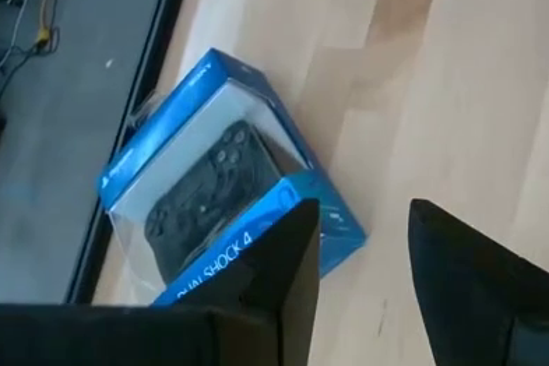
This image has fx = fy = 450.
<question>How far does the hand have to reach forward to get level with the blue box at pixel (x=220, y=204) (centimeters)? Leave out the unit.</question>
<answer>21.4</answer>
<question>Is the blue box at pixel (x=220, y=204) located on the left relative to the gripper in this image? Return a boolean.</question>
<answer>true</answer>
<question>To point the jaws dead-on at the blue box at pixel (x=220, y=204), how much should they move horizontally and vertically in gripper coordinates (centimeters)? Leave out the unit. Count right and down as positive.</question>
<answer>-8.9, 10.5</answer>
